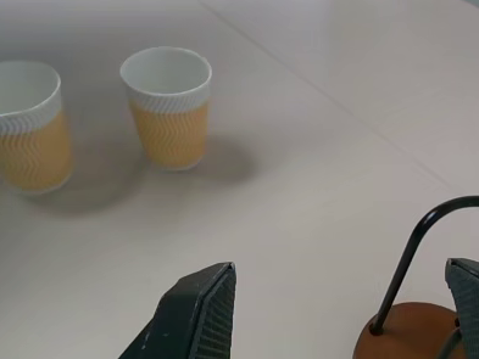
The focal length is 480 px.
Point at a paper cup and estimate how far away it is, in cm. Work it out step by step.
Pixel: (166, 79)
Opposite edges: (166, 48), (166, 167)
Apparent size = 167 - 48 = 119 px
True size ≈ 9.9 cm
Distance = focal length × true size / apparent size = 480 × 9.9 / 119 = 39.9 cm
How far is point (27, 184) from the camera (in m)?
0.375
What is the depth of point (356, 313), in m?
0.337
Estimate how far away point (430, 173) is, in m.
0.451
